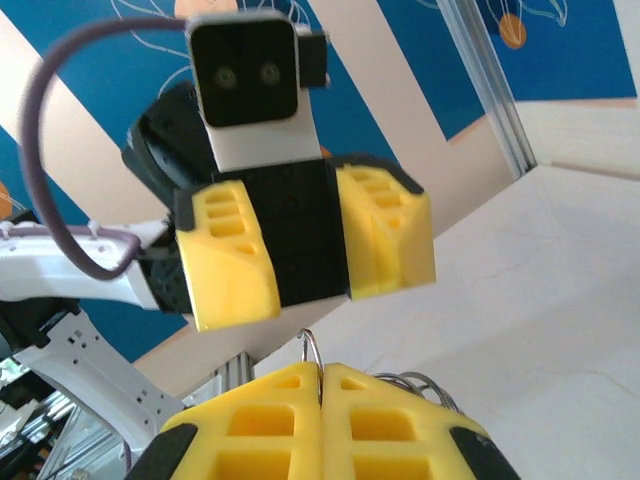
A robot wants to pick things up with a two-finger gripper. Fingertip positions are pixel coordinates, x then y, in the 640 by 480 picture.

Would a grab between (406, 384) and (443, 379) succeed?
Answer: No

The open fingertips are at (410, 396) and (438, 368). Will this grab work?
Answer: Yes

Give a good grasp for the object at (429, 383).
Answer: [[422, 397], [441, 378]]

